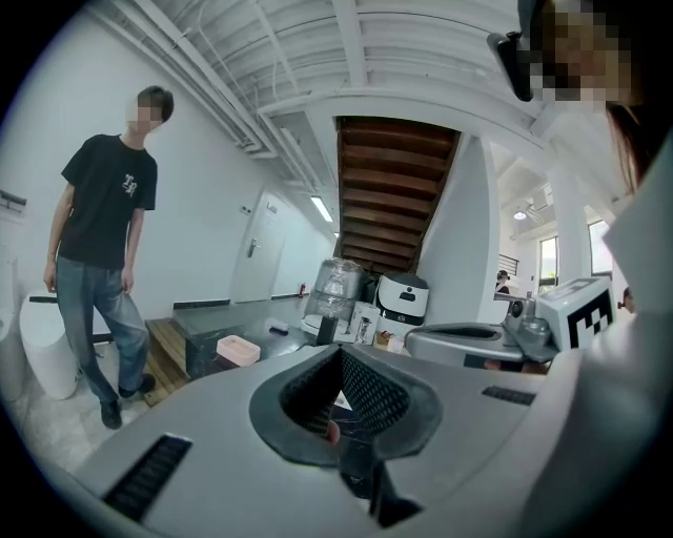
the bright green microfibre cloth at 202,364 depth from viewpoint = can't see any bright green microfibre cloth
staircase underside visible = yes
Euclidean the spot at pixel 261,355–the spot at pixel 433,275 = 1.93 meters
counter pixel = 199,338
